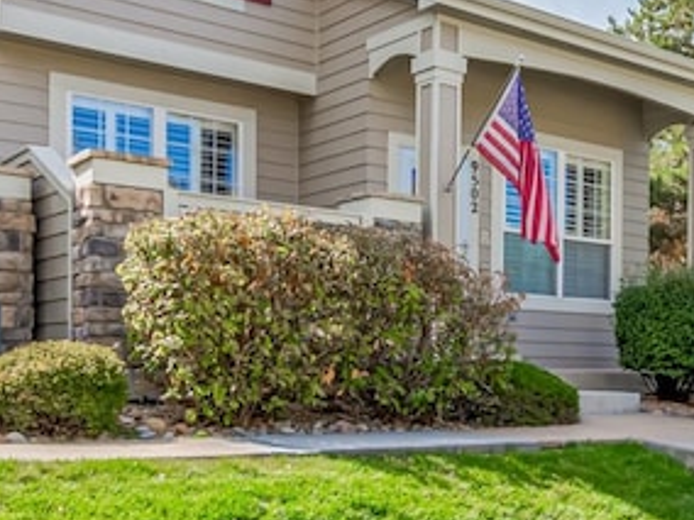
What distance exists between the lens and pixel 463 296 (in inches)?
273

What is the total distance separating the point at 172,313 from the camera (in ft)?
19.9

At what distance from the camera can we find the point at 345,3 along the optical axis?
9846mm

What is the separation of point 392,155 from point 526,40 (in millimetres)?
1770

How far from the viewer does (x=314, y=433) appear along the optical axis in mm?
6034

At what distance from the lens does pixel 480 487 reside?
16.0 feet

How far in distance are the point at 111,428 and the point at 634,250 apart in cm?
842

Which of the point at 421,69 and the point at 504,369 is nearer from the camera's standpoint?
the point at 504,369

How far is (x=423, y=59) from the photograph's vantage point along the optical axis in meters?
8.71

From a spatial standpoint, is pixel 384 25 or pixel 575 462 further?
pixel 384 25

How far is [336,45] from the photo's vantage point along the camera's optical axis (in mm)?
9951

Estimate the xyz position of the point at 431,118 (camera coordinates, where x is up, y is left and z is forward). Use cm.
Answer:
(131, -77, 872)

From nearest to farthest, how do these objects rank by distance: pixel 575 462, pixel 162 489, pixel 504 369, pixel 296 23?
pixel 162 489 < pixel 575 462 < pixel 504 369 < pixel 296 23

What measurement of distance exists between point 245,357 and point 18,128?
3.82 m

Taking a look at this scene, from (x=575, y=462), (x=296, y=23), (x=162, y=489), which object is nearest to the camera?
(x=162, y=489)

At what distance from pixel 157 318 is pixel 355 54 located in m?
4.54

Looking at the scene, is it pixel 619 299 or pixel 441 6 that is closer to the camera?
pixel 441 6

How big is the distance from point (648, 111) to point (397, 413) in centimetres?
720

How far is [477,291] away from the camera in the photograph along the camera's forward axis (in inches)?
278

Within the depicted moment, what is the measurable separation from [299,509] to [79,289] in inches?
133

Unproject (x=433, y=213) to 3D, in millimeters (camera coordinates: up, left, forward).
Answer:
(434, -792, 8748)

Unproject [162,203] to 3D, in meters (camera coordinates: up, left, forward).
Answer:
(0.43, 1.41, 7.20)

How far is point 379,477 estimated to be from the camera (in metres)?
4.75
